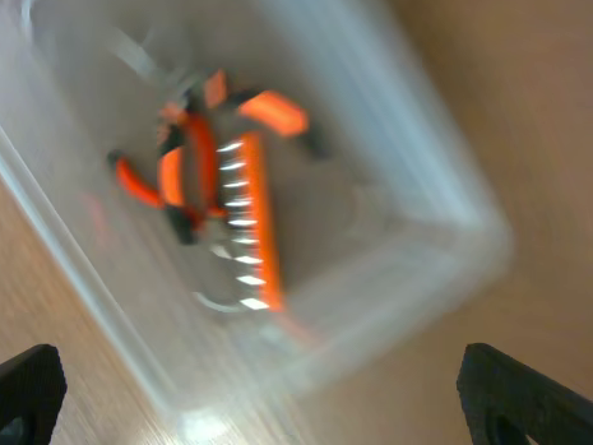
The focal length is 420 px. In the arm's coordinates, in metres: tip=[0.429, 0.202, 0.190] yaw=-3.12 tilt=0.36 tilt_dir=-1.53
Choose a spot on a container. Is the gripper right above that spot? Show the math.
Container: at (393, 230)
Spot straight below the gripper: (259, 248)
Error right in the picture ≈ 0.094 m
Error up in the picture ≈ 0.011 m
Picture right, in the arm's axes = (cos(yaw), sin(yaw)) = (cos(-3.12), sin(-3.12)) = (-1.000, -0.022)
Picture up, in the arm's axes = (-sin(yaw), cos(yaw)) = (0.022, -1.000)
Move = error right * picture right + error up * picture up = 0.094 * (-1.000, -0.022) + 0.011 * (0.022, -1.000) = (-0.094, -0.013) m
Goal = tip + move = (0.429, 0.202) + (-0.094, -0.013) = (0.335, 0.189) m
Length of the move = sqrt((-0.094)^2 + (-0.013)^2) = 0.095 m
Lined up (within 0.02 m)? 0.095 >= 0.02, so no
